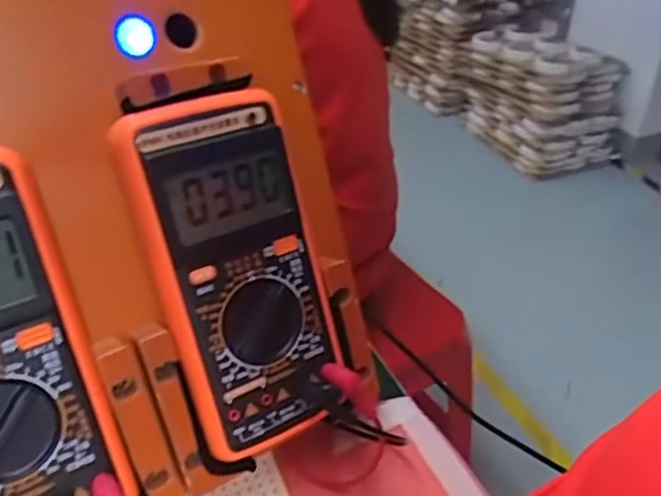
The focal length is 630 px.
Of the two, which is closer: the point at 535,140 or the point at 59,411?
the point at 59,411

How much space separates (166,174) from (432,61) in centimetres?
237.8

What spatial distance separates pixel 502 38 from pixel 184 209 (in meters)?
2.246

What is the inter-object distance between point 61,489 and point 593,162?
2092 millimetres

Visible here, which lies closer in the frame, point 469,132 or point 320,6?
point 320,6

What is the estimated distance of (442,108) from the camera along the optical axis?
8.069 feet

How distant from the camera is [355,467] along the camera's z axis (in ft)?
1.280

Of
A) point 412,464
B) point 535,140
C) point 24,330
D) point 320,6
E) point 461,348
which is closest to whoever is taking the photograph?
point 24,330

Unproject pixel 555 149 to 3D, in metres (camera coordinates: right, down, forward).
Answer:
(0.737, -0.322, 2.032)

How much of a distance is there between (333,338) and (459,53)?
2245mm

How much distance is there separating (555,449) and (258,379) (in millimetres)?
1133

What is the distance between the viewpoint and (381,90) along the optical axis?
2.164 feet

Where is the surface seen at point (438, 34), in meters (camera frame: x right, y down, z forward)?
(0.429, -0.848, 2.480)

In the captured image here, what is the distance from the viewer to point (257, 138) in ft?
1.038

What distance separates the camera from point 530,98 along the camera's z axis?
2074 millimetres

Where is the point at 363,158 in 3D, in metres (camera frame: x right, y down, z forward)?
(0.034, -0.094, 0.658)

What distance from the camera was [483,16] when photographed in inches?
98.42

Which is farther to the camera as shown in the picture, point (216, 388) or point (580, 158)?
point (580, 158)

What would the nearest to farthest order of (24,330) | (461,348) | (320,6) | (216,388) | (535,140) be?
(24,330)
(216,388)
(320,6)
(461,348)
(535,140)

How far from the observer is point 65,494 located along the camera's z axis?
28.2 centimetres

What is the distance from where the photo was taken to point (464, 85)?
234.8 cm

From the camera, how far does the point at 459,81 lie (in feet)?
7.806

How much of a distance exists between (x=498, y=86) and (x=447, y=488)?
2038mm
